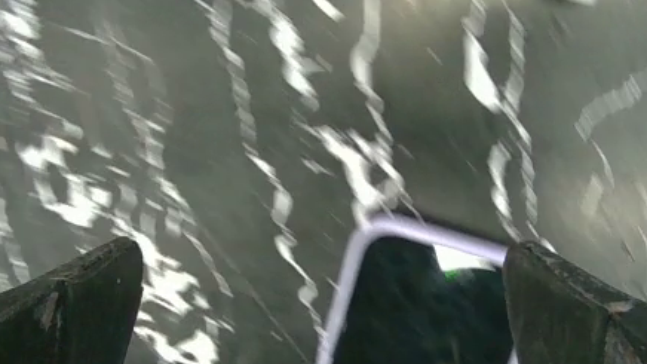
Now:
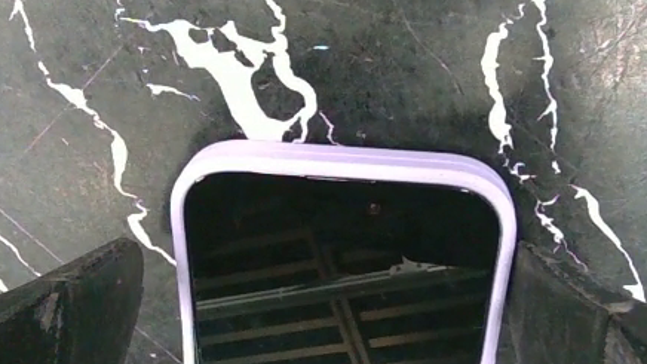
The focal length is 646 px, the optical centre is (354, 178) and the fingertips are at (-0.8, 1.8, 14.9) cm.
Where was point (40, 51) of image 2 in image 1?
[249, 138]
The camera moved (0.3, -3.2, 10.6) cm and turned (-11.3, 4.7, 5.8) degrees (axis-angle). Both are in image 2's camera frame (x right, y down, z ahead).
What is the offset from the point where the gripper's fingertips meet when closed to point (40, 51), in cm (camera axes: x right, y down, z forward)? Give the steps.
Same point in image 1: (249, 138)
Lens distortion: small
Corrected for the turn = (249, 138) rotated by (11.3, -4.7, -5.8) degrees = (179, 19)
Shift in x = 179 − 40 = 139 px
Pixels from centre = 179 − 354 = -175 px
Depth = (focal length × move right − pixels from centre × move ahead) ÷ shift = (646 × 0.3 − (-175) × 10.6) ÷ 139 = (193.8 − (-1855)) ÷ 139 = 2048.8 ÷ 139 = 14.7 cm
Right of the camera = (x − centre x) × depth ÷ focal length = (40 − 354) × 14.7 ÷ 646 = -7.1 cm
Down from the camera = (y − centre y) × depth ÷ focal length = (51 − 178) × 14.7 ÷ 646 = -2.9 cm
From the fingertips = (right, down, depth) − fingertips = (-7.1, -2.9, 14.7) − (-0.8, 1.8, 14.9) = (-6.3, -4.7, -0.2) cm
Would closing now pinch that exact spot? no
